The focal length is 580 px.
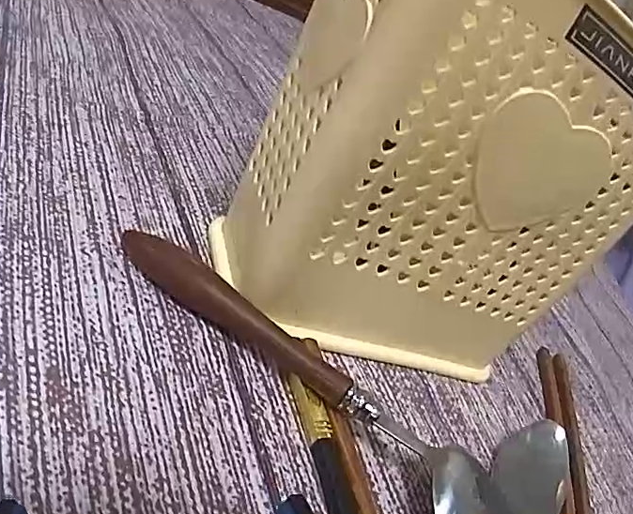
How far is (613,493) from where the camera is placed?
25.2 centimetres

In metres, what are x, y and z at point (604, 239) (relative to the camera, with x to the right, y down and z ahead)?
(0.113, -0.011, 0.205)

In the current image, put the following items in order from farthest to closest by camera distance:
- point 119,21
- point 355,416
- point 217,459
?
point 119,21, point 355,416, point 217,459

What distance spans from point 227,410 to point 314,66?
10.9 centimetres

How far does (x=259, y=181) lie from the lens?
0.658 ft

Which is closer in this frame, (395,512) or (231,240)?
(395,512)

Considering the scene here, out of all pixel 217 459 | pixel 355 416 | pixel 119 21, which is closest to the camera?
pixel 217 459

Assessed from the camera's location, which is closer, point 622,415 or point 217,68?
point 622,415

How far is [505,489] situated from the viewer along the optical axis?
7.60 inches

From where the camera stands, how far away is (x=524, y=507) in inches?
7.42

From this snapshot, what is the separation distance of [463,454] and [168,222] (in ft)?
0.459

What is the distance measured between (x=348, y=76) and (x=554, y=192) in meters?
0.079

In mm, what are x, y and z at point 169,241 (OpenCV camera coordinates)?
(-50, -6, 194)

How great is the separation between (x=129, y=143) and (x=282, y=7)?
1.844ft

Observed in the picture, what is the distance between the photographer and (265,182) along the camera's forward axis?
0.645 feet

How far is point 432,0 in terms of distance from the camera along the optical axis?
0.132 metres

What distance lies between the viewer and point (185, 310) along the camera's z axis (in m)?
0.188

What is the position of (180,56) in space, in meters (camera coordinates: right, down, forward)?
(-0.085, -0.141, 0.376)

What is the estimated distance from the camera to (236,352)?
18.6cm

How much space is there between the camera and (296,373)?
181mm

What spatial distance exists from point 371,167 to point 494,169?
39mm

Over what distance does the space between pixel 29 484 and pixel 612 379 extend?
357 millimetres

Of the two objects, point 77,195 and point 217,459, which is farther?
point 77,195
